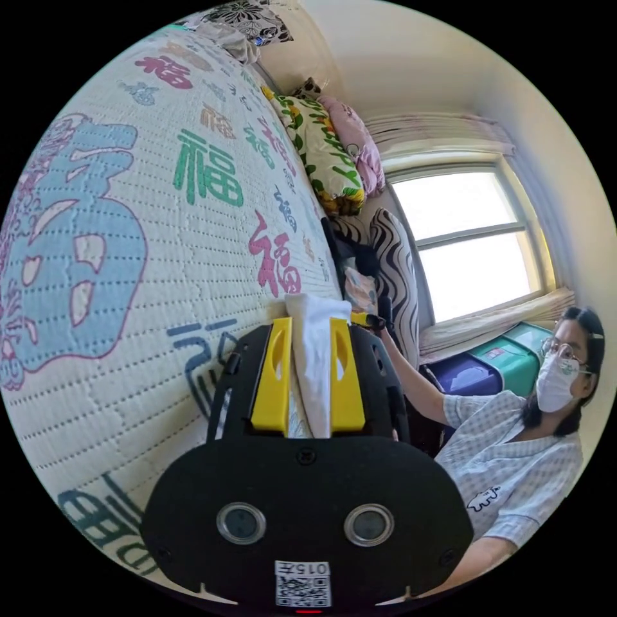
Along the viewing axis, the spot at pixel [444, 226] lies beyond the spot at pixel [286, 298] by 98.0 centimetres.
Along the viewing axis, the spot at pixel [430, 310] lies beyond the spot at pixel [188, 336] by 105.4 centimetres.
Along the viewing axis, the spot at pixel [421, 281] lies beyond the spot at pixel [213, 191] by 104.3 centimetres.
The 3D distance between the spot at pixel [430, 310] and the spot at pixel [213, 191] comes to 140.3 centimetres.
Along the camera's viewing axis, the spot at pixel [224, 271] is 13.1 centimetres out.
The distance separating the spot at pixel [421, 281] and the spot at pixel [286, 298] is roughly 130.6 centimetres.
